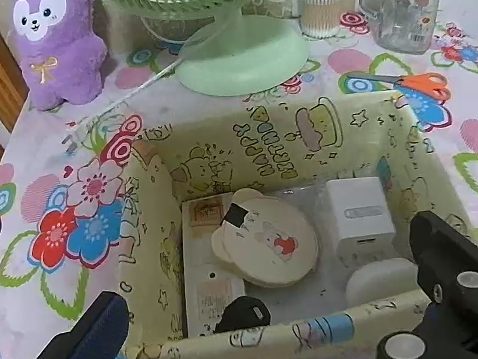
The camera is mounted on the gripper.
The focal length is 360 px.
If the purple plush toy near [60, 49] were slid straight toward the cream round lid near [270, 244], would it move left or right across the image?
right
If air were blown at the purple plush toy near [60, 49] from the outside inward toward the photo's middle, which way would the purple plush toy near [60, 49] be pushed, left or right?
right
